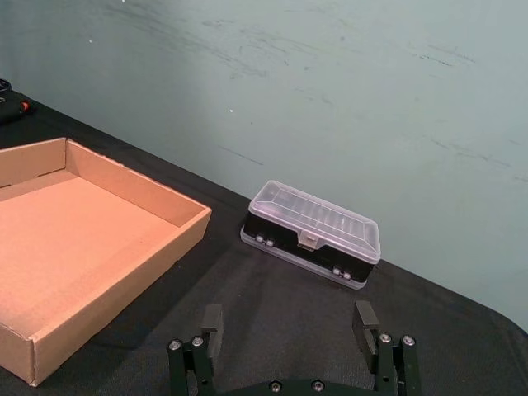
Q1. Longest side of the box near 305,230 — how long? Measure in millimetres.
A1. 151

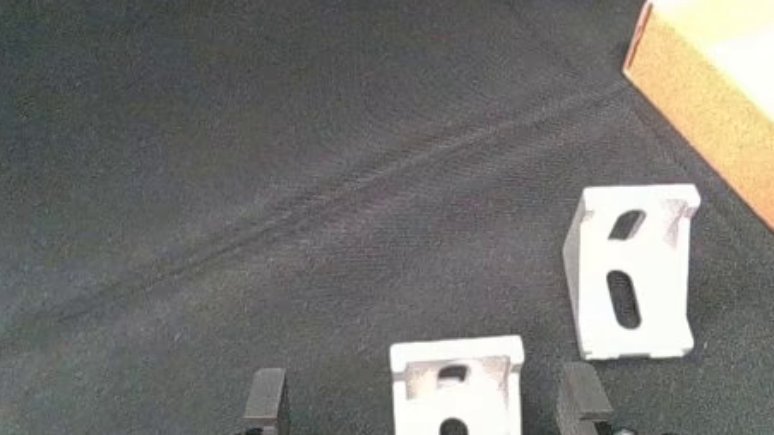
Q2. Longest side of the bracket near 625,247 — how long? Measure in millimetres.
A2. 54

